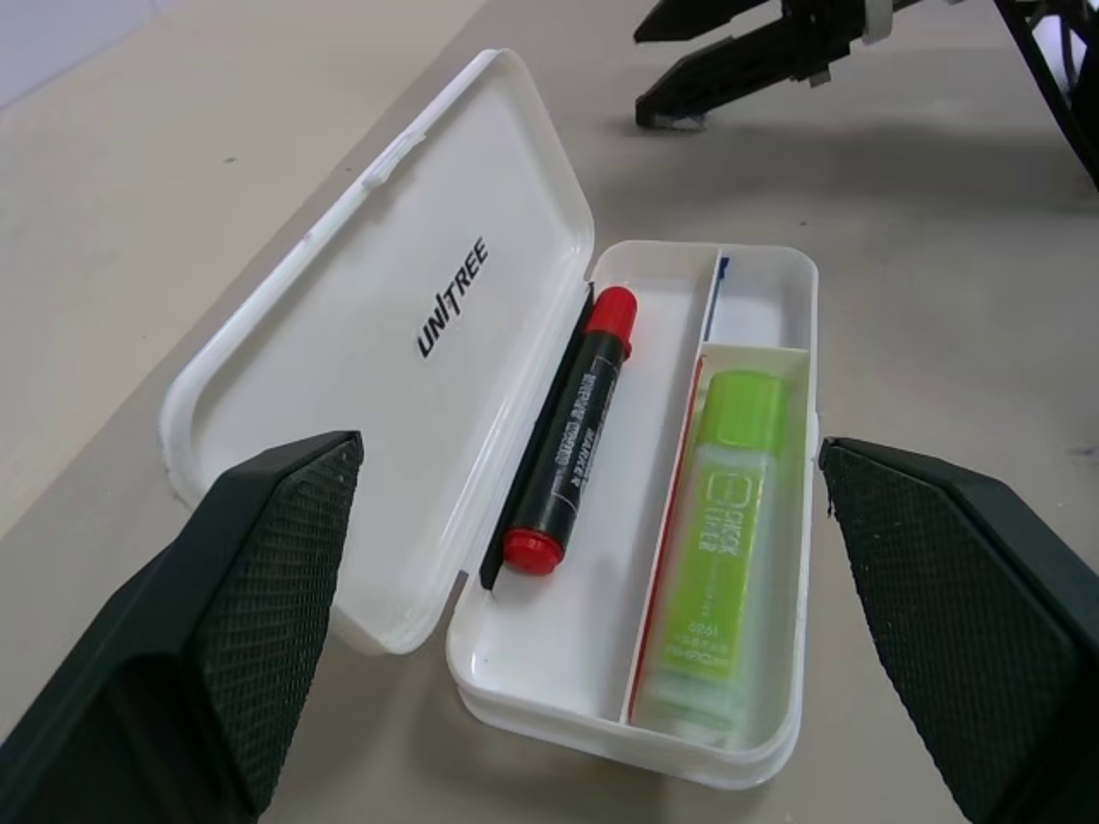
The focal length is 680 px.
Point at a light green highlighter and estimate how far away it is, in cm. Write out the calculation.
Location: (692, 690)
Edge pixels: (668, 544), (751, 560)
Apparent size = sqrt((751 - 668)**2 + (560 - 544)**2) = 85 px
True size ~ 2.1 cm
Depth = focal length * true size / apparent size = 680 * 2.1 / 85 = 16.8 cm
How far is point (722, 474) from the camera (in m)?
0.187
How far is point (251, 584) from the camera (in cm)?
6.7
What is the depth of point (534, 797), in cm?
15.1
